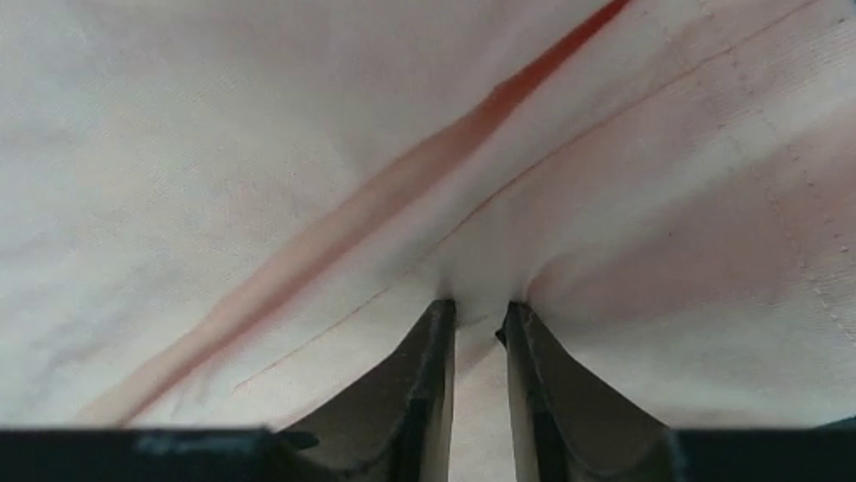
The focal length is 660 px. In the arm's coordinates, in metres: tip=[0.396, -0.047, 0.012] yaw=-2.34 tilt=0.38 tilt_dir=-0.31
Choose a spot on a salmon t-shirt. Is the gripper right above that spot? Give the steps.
Salmon t-shirt: pixel (363, 41)
Going straight down, the gripper lands at: (483, 304)
Error right in the image ≈ -0.021 m
Error up in the image ≈ 0.062 m
Image right, in the arm's axes = (cos(yaw), sin(yaw)) = (cos(-2.34), sin(-2.34)) = (-0.696, -0.718)
Image up, in the arm's axes = (-sin(yaw), cos(yaw)) = (0.718, -0.696)
Move = error right * image right + error up * image up = -0.021 * (-0.696, -0.718) + 0.062 * (0.718, -0.696) = (0.059, -0.028) m
New position = tip + move = (0.396, -0.047) + (0.059, -0.028) = (0.455, -0.075) m
Length of the move = sqrt(0.059^2 + (-0.028)^2) = 0.065 m
Lined up (within 0.02 m)? 0.065 >= 0.02, so no
